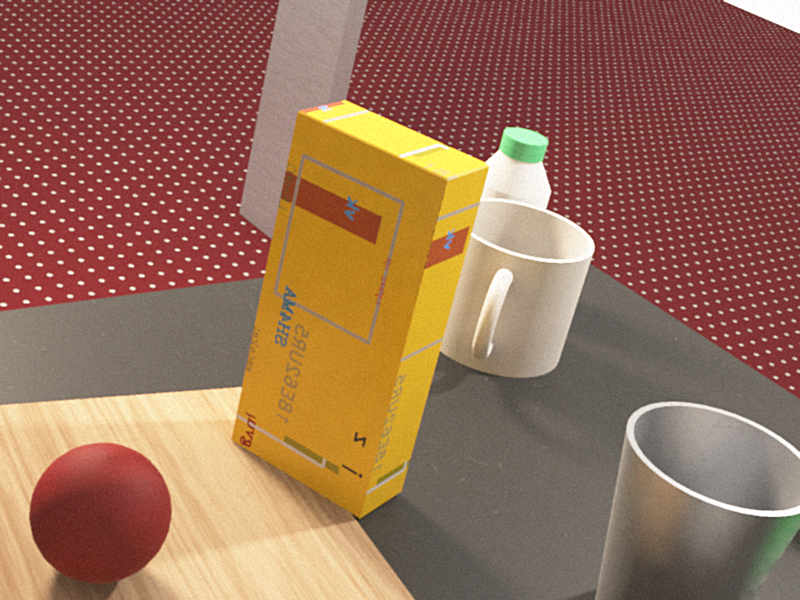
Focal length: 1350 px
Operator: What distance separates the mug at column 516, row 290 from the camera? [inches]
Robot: approximately 32 inches
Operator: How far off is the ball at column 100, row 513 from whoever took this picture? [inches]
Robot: approximately 21 inches
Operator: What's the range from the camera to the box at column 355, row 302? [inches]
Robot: approximately 25 inches
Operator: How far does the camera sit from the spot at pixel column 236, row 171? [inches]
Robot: approximately 109 inches
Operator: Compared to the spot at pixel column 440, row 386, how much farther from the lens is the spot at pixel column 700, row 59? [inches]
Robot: approximately 151 inches
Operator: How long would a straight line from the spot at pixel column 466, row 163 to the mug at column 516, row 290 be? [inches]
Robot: approximately 8 inches
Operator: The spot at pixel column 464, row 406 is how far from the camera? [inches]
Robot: approximately 31 inches
